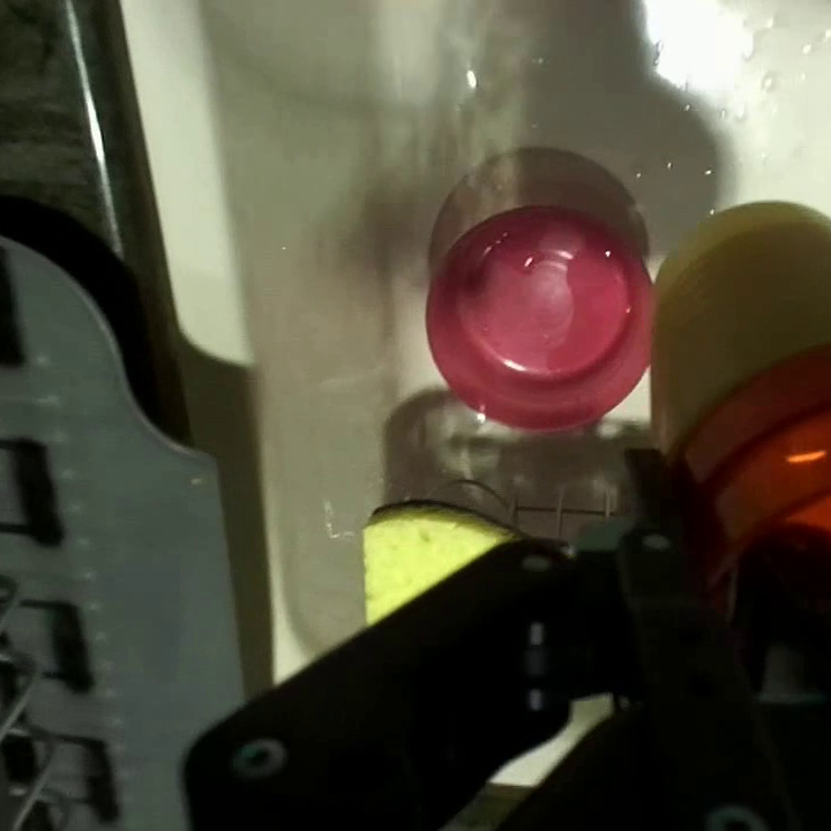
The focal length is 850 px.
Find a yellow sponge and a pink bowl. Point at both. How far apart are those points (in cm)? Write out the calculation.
Yellow sponge: pixel (427, 538), depth ≈ 35.2 cm
Pink bowl: pixel (540, 286), depth ≈ 46.8 cm
Gap across the image ≈ 13.3 cm
Depth gap = 46.8 - 35.2 = 11.6 cm
Distance = sqrt(gap across the image^2 + depth gap^2) = sqrt(13.3^2 + 11.6^2) = 17.6 cm
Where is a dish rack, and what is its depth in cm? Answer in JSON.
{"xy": [43, 534], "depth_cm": 27.7}
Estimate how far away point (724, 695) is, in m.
0.087
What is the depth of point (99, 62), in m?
0.261
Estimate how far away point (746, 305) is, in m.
0.173
